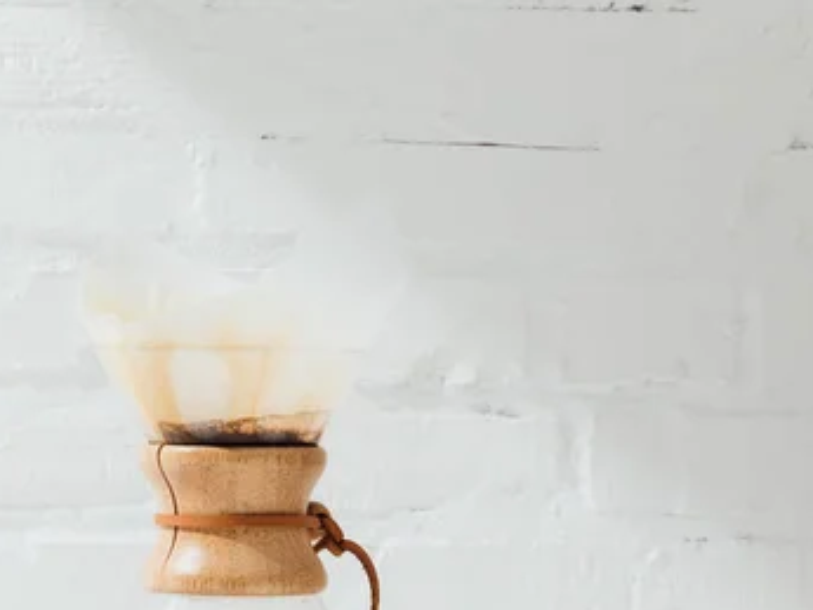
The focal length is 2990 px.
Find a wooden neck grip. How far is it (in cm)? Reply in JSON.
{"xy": [234, 498], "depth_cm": 144.2}
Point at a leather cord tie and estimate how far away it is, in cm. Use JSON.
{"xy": [319, 545], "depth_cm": 148.7}
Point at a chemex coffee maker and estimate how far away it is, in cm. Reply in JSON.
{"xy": [236, 528], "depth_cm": 144.2}
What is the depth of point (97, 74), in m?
1.923
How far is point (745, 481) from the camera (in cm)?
195.5
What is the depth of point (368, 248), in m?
1.936
